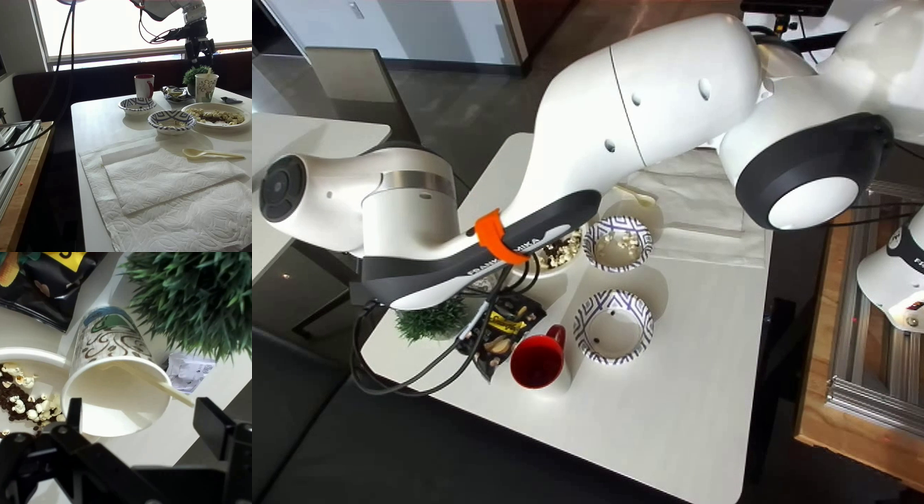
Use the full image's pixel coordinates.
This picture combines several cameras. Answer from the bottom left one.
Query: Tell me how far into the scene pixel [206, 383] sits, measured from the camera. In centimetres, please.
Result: I'd estimate 36.7 cm.
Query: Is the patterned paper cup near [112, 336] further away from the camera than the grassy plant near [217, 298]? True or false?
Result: True
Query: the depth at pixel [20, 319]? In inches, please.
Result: It's about 10.3 in away.
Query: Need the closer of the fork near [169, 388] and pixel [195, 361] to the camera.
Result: It looks like the fork near [169, 388] is nearer.
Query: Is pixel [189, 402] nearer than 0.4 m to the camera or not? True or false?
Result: True
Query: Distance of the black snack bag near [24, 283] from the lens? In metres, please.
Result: Approximately 0.220 m.
